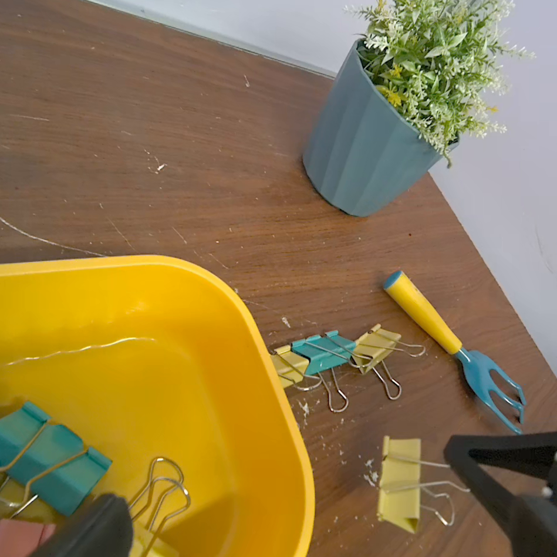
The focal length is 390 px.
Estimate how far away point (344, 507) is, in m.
0.271
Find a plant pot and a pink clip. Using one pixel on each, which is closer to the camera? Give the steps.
Plant pot: pixel (367, 155), depth ≈ 37.3 cm
Pink clip: pixel (10, 537), depth ≈ 16.6 cm
Compare the depths: 16.6 < 37.3
Closer to the camera: pink clip
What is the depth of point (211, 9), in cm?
46.2
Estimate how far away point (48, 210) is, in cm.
26.1
